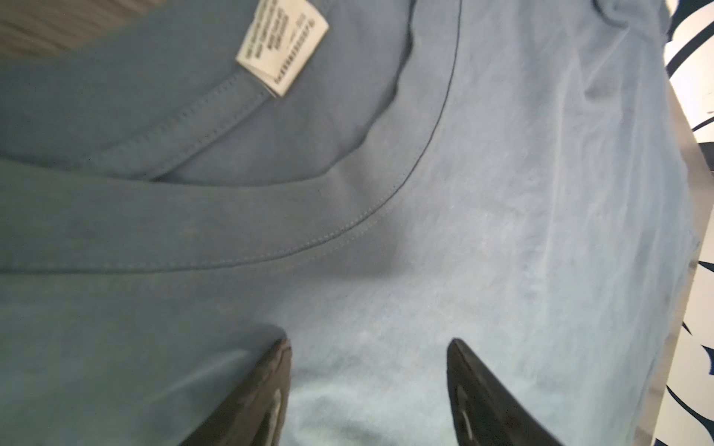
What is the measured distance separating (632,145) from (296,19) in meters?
0.278

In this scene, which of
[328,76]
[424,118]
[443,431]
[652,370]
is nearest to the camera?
[328,76]

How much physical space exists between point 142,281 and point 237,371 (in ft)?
0.145

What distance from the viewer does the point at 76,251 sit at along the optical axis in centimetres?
6.7

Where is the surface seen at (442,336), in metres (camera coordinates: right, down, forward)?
(0.042, 0.061, 0.133)

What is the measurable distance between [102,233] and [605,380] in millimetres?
402

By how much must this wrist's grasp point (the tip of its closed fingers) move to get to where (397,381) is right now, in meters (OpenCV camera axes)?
(0.018, 0.026, 0.030)

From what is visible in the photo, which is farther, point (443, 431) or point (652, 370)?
point (652, 370)

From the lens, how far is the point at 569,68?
0.152 m

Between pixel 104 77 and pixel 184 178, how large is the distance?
1.11 inches

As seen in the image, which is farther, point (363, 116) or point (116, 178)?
point (363, 116)

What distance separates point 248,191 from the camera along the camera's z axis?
0.084 meters

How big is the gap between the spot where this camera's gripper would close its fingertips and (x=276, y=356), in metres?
0.031

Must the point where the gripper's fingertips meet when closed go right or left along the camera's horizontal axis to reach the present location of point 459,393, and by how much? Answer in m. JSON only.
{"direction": "right", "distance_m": 0.033}

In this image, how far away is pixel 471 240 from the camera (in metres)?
0.132

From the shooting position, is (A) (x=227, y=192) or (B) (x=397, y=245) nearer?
(A) (x=227, y=192)

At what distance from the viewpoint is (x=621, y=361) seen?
0.911 ft

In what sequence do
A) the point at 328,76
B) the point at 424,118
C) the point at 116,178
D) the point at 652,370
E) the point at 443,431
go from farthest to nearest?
the point at 652,370, the point at 443,431, the point at 424,118, the point at 328,76, the point at 116,178

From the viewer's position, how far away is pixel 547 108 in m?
0.145

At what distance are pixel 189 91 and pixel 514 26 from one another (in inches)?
5.90

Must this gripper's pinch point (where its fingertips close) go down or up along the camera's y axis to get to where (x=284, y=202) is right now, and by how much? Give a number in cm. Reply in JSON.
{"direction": "up", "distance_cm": 5.5}

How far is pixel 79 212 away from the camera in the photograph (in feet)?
0.215

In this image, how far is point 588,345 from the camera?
221 millimetres

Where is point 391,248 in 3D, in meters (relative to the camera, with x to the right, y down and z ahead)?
(0.013, 0.014, 0.114)

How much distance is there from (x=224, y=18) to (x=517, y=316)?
198 mm

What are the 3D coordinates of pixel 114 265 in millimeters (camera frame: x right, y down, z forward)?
(-71, 14, 71)

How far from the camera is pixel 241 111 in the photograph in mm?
79
